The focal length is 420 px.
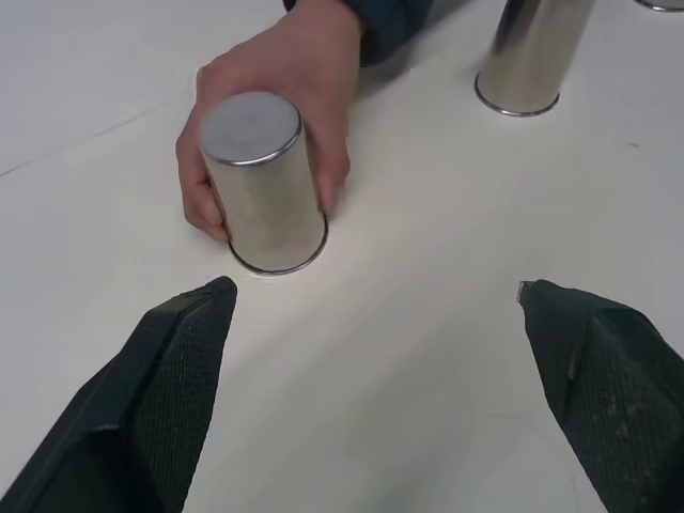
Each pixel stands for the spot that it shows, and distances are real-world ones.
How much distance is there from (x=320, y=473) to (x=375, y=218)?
14.3 centimetres

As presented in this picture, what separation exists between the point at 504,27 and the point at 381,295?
188 millimetres

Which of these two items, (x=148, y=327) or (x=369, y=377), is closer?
(x=148, y=327)

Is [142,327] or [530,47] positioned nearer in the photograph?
[142,327]

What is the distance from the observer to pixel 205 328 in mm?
84

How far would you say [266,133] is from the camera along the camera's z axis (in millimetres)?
189

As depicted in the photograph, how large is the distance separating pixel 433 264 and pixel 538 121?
140 mm

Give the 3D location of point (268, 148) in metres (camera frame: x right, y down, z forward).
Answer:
(-0.032, -0.049, 0.186)

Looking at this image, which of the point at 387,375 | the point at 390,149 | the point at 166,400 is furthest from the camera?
the point at 390,149

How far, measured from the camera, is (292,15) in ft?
0.795

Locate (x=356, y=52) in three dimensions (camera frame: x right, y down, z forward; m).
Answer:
(0.009, -0.123, 0.251)

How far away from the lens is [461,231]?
249mm

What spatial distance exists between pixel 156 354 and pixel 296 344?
0.518ft

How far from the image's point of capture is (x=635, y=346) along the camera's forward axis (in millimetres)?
66

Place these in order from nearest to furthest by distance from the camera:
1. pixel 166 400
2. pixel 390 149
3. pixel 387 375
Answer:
pixel 166 400 → pixel 387 375 → pixel 390 149

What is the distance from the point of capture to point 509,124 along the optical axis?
29.1cm

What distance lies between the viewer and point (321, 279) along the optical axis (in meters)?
0.239

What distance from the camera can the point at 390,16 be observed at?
0.260 m

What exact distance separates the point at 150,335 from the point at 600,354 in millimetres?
76

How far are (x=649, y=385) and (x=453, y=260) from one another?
0.594 feet

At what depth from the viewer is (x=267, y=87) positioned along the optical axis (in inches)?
8.79

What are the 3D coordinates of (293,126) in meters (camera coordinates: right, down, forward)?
(-0.022, -0.060, 0.191)
